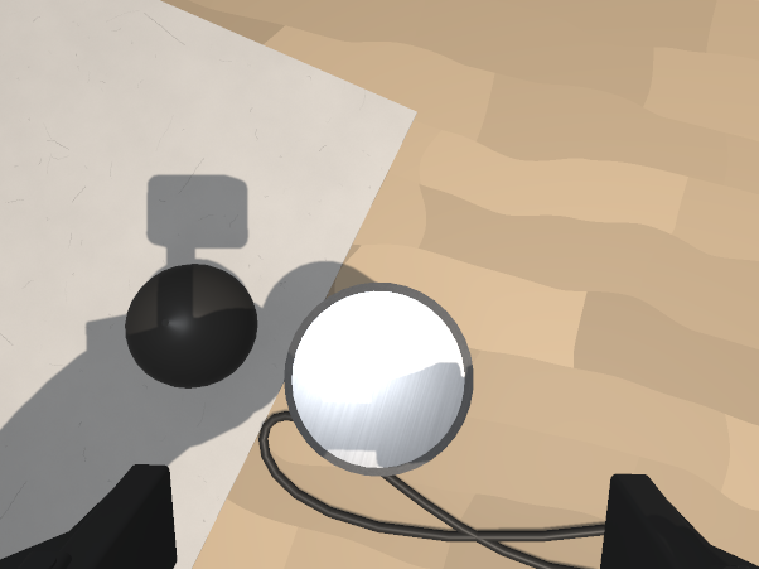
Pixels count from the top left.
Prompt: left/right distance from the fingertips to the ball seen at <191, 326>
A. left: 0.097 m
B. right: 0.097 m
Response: A.

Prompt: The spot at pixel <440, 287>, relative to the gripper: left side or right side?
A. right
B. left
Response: A.

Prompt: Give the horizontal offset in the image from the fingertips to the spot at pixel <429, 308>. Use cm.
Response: right: 1.5 cm

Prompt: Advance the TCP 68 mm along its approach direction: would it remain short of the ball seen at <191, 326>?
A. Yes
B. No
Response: A.

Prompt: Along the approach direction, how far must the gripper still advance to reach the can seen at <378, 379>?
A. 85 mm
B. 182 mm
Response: A.

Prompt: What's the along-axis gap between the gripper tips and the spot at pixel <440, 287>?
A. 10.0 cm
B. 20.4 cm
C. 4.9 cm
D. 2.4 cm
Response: B.

